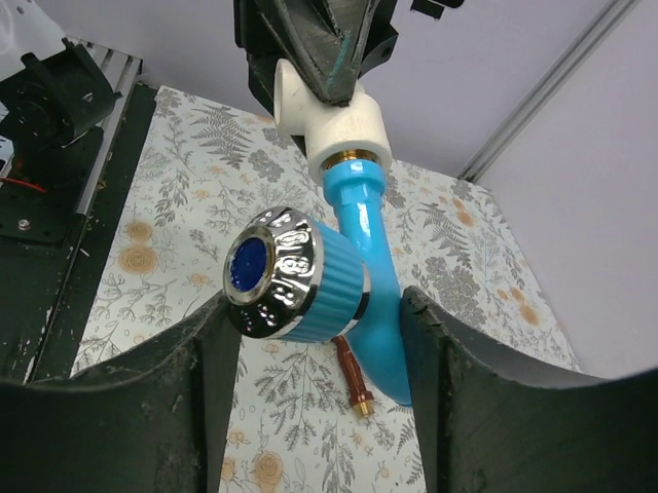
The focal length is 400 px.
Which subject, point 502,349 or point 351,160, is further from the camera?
point 351,160

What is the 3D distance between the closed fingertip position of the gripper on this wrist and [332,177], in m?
0.050

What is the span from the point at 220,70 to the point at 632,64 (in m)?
0.692

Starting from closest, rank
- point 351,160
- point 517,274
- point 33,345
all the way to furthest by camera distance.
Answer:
point 351,160 < point 33,345 < point 517,274

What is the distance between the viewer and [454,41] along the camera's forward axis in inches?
28.05

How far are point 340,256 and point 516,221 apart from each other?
807 millimetres

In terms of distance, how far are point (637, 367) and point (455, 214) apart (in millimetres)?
374

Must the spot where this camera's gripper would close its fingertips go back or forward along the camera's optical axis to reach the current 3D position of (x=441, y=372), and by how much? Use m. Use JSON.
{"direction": "back", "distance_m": 0.061}

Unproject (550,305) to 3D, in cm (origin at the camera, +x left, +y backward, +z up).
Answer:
(-40.4, -72.3, -10.4)

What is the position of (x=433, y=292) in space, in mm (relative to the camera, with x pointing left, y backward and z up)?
(-161, -611, -67)

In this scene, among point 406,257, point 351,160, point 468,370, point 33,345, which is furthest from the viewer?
point 406,257

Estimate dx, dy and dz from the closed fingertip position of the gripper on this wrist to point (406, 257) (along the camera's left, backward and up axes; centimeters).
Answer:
(-12.8, -48.8, 0.3)

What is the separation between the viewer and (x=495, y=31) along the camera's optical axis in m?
0.706

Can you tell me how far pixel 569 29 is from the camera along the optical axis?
28.21 inches

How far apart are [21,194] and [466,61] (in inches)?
28.55

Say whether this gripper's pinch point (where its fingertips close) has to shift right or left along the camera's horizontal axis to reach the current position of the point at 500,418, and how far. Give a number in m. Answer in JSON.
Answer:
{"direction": "right", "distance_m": 0.028}

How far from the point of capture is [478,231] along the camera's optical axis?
0.778 m

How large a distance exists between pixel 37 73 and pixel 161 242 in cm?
20.0

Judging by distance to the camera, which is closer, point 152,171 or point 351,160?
point 351,160

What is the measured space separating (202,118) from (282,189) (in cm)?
17.9

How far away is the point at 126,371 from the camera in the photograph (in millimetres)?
75

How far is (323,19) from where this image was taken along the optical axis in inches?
7.10

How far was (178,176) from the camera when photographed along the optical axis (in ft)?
1.782

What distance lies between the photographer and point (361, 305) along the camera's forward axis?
5.00 inches

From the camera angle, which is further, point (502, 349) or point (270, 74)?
point (270, 74)

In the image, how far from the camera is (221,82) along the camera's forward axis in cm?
72.4

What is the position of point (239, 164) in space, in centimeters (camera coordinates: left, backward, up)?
(13.3, -60.8, 12.6)
